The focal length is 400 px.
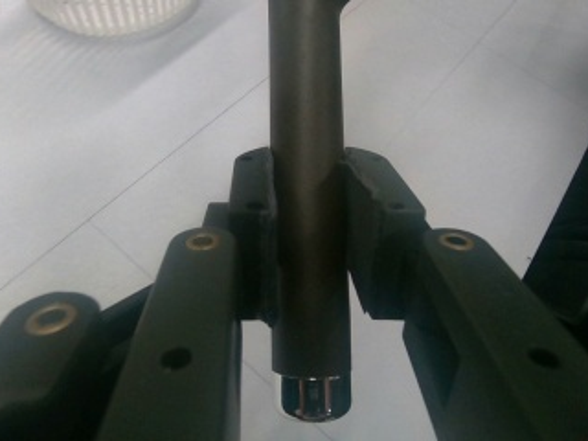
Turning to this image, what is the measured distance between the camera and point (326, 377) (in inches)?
4.02

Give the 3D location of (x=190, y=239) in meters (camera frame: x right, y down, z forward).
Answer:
(-0.021, 0.004, 0.079)

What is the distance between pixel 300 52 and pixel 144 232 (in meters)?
0.136

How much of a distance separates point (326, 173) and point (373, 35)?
0.785 ft

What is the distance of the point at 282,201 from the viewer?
0.106 m

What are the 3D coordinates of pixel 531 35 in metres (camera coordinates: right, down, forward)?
(0.199, -0.155, 0.337)

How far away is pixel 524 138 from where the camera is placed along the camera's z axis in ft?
0.921

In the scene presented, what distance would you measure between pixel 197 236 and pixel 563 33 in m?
0.400

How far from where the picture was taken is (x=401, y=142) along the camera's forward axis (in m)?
0.259

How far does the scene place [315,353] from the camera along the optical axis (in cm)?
10.2

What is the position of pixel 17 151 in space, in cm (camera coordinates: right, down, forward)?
(-15.2, -3.8, 21.1)

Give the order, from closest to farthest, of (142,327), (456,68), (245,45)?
(142,327) < (245,45) < (456,68)

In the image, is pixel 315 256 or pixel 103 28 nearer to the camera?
pixel 315 256

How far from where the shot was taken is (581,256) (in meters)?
0.240

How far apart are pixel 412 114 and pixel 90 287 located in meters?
0.222

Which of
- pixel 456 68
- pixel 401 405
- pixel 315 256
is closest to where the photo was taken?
pixel 315 256

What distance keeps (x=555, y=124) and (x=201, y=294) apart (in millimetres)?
317

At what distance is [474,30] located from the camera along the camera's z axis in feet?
1.073

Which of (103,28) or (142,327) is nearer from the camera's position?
(142,327)

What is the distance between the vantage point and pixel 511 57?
31.9cm

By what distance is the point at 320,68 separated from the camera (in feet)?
0.346

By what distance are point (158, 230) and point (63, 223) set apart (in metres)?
0.048
